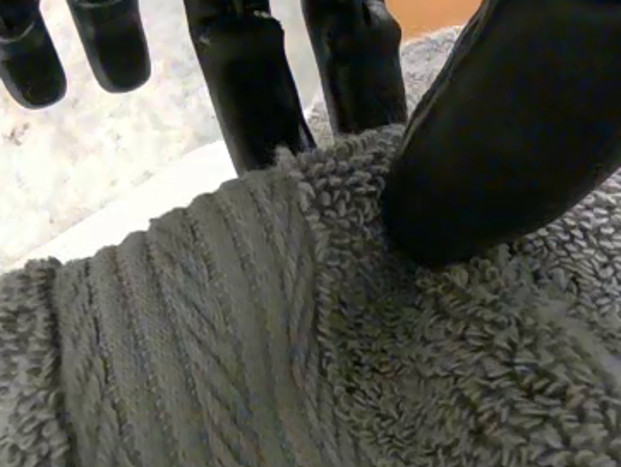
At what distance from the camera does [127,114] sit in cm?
79.8

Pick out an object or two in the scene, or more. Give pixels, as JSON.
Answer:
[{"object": "woven band", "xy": [201, 430]}]

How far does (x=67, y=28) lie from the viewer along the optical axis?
0.745 m

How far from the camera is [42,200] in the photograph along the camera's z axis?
0.688 meters

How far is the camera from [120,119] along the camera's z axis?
789mm

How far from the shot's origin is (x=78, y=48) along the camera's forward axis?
0.751 m

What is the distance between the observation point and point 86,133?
74.6 cm

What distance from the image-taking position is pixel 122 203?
72.7 cm
